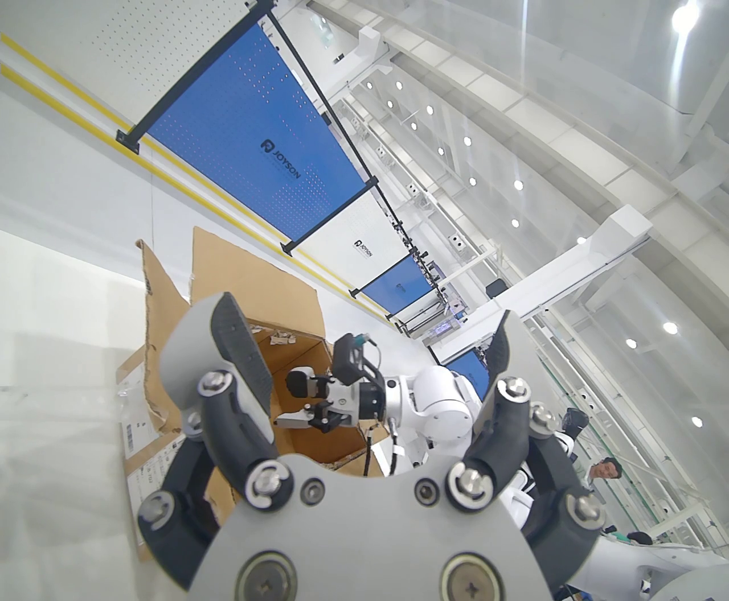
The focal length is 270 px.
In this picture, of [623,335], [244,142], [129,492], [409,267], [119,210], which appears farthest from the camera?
[623,335]

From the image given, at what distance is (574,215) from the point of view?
23.488ft

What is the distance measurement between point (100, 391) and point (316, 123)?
2.214 m

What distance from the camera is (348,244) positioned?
3223mm

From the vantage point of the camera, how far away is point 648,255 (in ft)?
19.388

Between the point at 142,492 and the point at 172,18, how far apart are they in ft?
6.830

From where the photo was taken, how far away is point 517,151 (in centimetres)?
796.3

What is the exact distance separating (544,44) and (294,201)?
8.383 m

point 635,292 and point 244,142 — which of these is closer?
point 244,142

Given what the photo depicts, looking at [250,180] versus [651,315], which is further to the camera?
[651,315]

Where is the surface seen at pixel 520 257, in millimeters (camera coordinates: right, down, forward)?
(4729, -1379, 8560)

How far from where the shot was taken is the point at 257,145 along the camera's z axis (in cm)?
194.6

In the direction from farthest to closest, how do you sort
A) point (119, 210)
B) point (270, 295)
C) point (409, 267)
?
point (409, 267) > point (119, 210) > point (270, 295)

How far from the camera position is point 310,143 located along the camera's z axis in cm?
209.7

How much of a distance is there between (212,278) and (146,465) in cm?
23.4

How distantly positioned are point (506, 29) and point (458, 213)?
5.151 m

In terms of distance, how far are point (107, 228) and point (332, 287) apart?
2498 millimetres

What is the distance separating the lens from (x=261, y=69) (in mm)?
1607

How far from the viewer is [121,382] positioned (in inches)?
13.88

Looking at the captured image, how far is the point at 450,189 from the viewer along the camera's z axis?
9.876 metres

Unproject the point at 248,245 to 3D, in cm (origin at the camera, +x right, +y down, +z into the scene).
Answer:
(-101.0, -45.7, 221.4)

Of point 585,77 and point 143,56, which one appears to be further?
point 585,77

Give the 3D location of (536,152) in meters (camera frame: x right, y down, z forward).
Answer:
(4.617, -4.189, 7.421)
